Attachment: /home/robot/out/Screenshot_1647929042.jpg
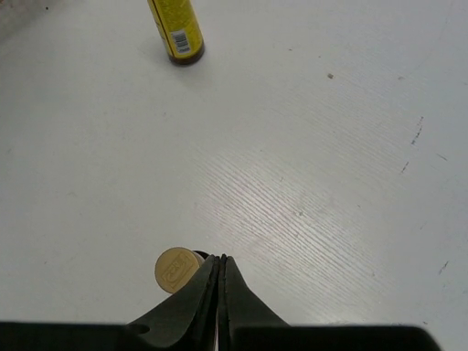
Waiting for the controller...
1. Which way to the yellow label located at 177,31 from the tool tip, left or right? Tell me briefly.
Confirmed: left.
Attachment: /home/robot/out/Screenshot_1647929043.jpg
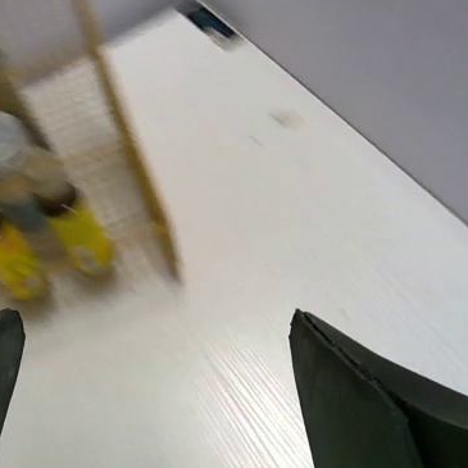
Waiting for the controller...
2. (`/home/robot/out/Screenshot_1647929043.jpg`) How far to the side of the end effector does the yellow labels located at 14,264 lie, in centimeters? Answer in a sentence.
It's 14.4 centimetres to the left.
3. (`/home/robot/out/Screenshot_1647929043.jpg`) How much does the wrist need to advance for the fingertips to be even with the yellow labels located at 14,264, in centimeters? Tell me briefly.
The yellow labels located at 14,264: 20.9 centimetres.
